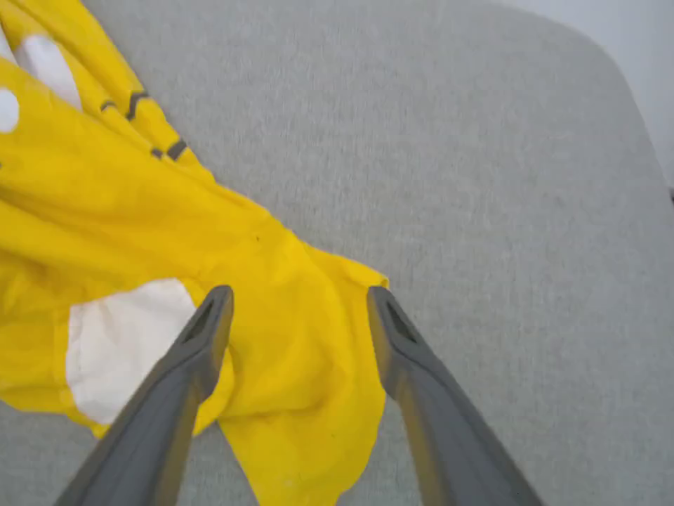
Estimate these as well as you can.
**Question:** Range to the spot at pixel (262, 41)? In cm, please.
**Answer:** 23.6

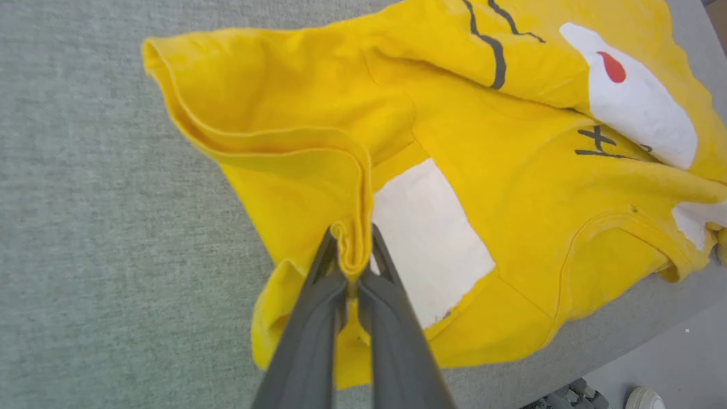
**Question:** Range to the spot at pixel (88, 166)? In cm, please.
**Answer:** 10.1

